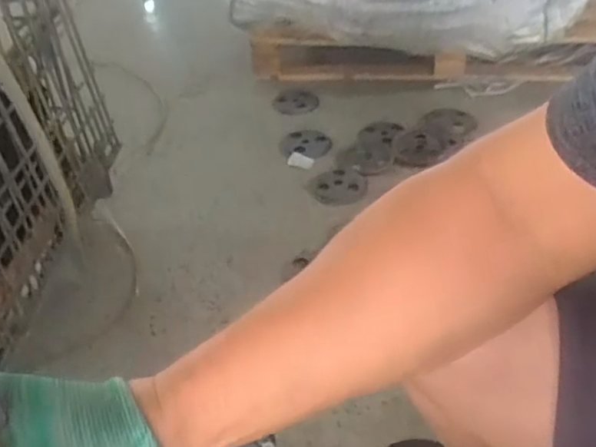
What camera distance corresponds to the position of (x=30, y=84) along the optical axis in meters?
0.84

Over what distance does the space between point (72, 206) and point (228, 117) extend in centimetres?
62.3

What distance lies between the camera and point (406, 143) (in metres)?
1.36

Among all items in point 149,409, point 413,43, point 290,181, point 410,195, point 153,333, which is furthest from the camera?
point 413,43

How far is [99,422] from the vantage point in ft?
0.89

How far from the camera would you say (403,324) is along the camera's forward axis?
31.3cm

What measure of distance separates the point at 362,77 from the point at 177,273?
33.16 inches

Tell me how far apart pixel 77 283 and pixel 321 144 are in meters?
0.66

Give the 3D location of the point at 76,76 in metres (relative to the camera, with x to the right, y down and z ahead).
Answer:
(-0.352, -0.234, 0.920)

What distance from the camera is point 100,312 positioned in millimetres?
993

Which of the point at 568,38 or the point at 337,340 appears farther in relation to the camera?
the point at 568,38

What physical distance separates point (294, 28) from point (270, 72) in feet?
0.44

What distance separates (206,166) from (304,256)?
1.059 ft

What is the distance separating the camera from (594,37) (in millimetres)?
1632

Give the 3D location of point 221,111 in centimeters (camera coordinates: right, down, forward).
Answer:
(-19.4, -28.3, 148.2)

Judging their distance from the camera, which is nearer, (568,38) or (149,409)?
(149,409)

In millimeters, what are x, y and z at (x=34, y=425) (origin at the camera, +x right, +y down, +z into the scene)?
(-119, 91, 260)

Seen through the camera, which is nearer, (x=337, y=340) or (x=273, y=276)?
(x=337, y=340)

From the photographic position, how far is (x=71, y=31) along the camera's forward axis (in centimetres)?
91.5

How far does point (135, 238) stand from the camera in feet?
3.66

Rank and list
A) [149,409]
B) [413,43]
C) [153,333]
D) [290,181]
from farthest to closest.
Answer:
[413,43], [290,181], [153,333], [149,409]

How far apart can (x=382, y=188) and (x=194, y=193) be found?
1.313ft

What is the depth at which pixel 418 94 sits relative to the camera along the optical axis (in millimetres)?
1519
